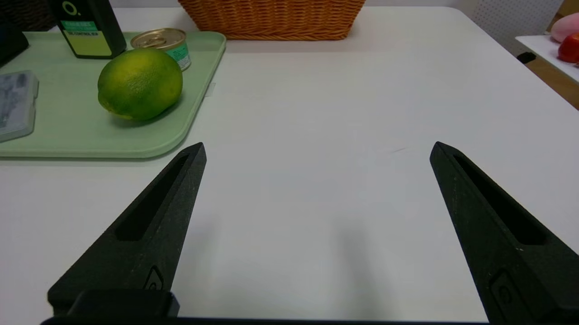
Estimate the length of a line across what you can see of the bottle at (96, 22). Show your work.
Real size ≈ 6.8 cm
Opposite edges: (64, 35), (114, 15)
Apparent size = √((114 - 64)² + (35 - 15)²) = 54 px
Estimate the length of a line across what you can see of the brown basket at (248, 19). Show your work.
Real size ≈ 23.3 cm
Opposite edges: (193, 20), (353, 20)
Apparent size = 353 - 193 = 160 px
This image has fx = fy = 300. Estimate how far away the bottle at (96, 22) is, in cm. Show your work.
Depth = focal length · real size / apparent size = 300 · 6.8 / 54 = 37.8 cm
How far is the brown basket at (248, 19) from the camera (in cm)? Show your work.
Depth = focal length · real size / apparent size = 300 · 23.3 / 160 = 43.7 cm
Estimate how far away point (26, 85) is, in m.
0.332
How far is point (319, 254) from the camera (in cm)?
19.1
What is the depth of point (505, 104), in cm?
32.1
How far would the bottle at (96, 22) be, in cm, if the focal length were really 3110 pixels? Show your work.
Depth = focal length · real size / apparent size = 3110 · 6.8 / 54 = 391.6 cm
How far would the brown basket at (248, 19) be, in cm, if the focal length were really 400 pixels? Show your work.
Depth = focal length · real size / apparent size = 400 · 23.3 / 160 = 58.2 cm
